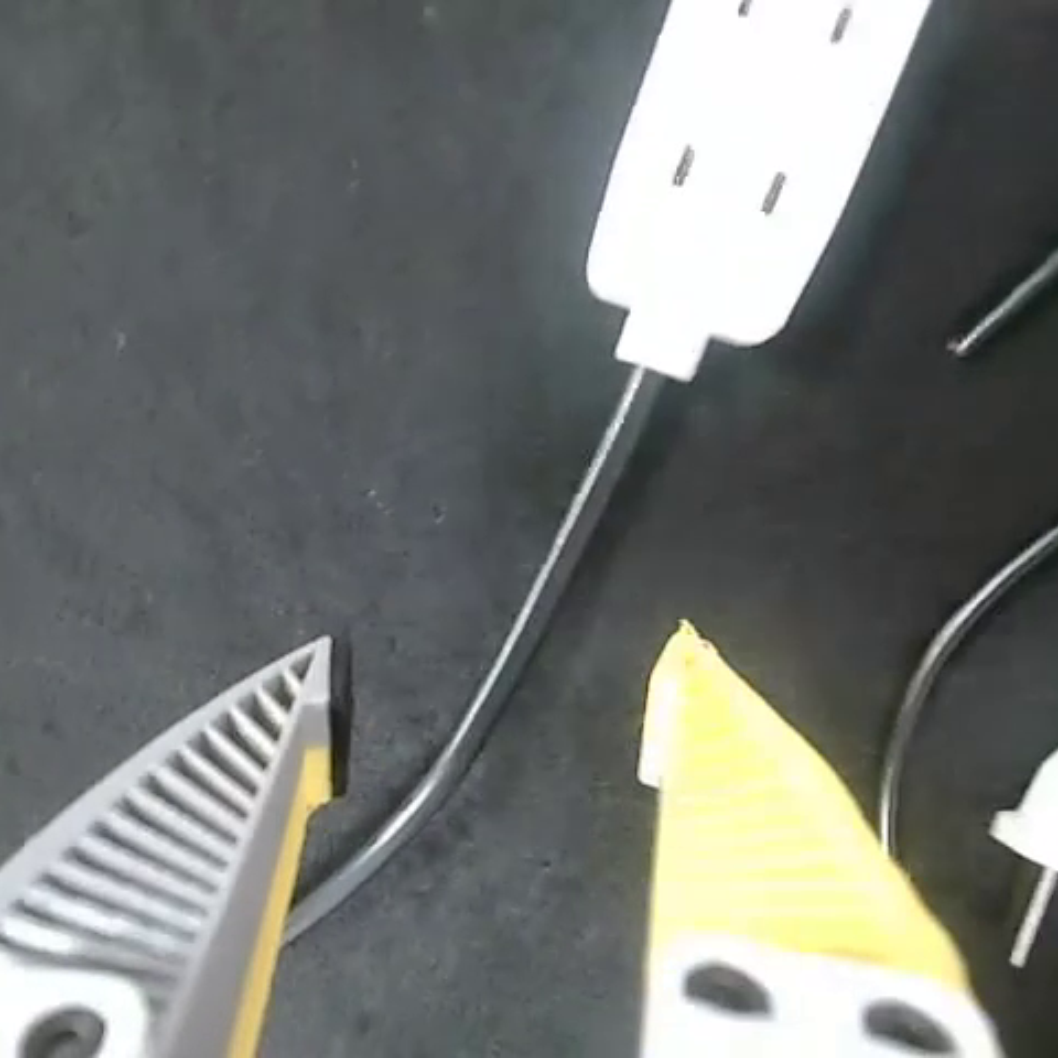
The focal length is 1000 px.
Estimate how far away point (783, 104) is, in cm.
12.6
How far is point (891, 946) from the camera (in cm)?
8.0
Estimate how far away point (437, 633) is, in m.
0.165
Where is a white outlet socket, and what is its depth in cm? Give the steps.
Position in the image: (757, 166)
Opposite edges: (627, 126), (844, 205)
Size in pixels = sqrt((844 - 627)**2 + (205 - 126)**2) = 231 px
Real size ~ 2.9 cm
Depth = focal length * real size / size in pixels = 1000 * 2.9 / 231 = 12.6 cm
